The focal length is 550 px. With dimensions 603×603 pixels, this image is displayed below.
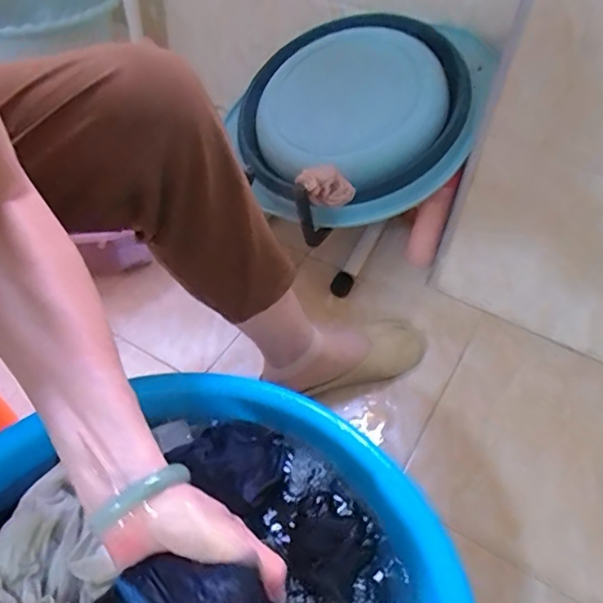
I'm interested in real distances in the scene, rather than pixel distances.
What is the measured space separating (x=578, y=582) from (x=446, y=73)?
0.660m

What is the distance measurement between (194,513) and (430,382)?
19.98 inches

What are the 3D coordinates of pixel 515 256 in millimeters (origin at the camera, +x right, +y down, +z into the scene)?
(289, -60, 739)

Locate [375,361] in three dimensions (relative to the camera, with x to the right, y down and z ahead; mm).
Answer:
(108, 88, 802)

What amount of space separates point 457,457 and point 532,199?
340mm

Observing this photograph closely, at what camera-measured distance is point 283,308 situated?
63.8 centimetres

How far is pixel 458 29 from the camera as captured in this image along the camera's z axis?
77.8cm

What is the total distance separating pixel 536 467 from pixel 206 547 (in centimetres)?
48.9

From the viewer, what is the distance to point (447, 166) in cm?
72.3

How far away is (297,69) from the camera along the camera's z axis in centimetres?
79.3

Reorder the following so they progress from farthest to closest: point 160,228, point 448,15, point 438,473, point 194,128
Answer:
1. point 448,15
2. point 438,473
3. point 160,228
4. point 194,128

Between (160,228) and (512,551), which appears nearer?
(160,228)

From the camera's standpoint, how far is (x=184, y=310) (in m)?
0.856

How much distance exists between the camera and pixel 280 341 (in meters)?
0.659

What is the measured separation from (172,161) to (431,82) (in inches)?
18.73

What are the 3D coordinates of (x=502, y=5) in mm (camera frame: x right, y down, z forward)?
(261, -384, 712)

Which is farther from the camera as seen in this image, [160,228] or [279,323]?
[279,323]

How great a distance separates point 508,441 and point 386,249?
0.350m

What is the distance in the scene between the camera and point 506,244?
738 millimetres

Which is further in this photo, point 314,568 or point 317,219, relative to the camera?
point 317,219

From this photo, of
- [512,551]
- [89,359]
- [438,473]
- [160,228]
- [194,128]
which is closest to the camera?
[89,359]

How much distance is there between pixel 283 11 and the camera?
954 mm

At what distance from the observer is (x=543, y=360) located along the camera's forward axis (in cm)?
82.3
